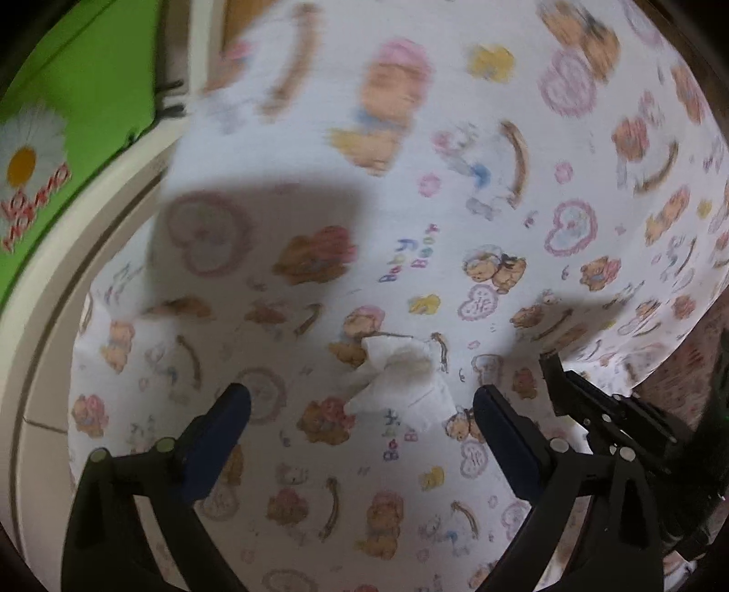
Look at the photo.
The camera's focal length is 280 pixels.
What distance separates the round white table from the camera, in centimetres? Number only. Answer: can't see any round white table
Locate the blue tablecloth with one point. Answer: not in frame
Distance of the spot at (212,127) from the lens, in centimetres? Number only. Answer: 6.2
Give a pixel on a crumpled white tissue, and its distance along the optical axis in centimetres. Answer: (401,383), 16.4 centimeters
